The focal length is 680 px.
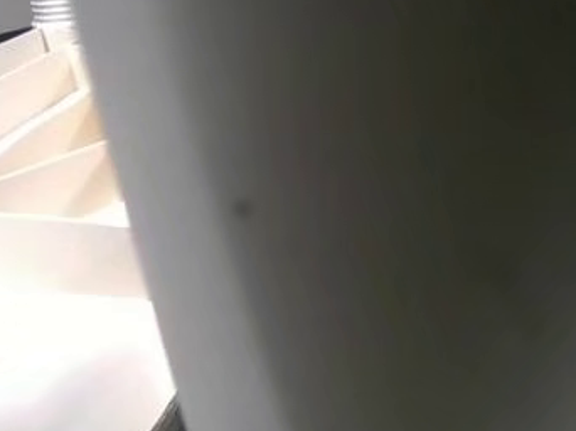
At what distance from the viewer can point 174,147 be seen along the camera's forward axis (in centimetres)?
5.6

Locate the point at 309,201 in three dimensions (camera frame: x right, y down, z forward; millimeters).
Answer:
(2, -1, 51)

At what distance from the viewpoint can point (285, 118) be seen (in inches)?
1.94

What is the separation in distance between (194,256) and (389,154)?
0.067 ft

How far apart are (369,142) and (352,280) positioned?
11 mm

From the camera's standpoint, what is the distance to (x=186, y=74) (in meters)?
0.052

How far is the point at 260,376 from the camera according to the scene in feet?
0.195

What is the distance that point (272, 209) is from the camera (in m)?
0.053

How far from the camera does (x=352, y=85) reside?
0.153 feet

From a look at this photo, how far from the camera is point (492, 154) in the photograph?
1.81 inches

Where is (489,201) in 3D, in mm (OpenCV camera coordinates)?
(14, -1, 47)

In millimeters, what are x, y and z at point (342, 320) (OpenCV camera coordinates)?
(4, 8, 54)

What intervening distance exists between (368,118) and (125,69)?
0.021m

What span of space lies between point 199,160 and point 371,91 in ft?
0.052

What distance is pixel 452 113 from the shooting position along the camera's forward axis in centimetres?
4.5

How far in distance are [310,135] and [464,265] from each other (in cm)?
1.5

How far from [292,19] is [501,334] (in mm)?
28

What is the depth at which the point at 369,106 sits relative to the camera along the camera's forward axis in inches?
1.84
